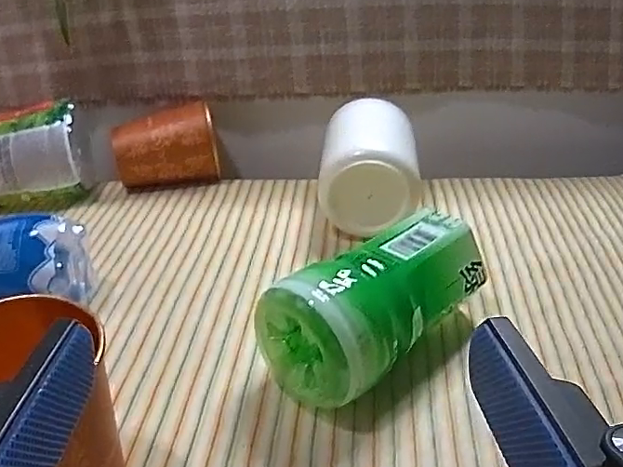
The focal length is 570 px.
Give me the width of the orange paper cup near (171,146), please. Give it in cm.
8.4
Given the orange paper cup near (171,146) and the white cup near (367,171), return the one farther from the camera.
orange paper cup
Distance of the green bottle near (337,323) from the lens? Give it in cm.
23.0
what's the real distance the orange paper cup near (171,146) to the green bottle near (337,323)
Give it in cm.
26.7
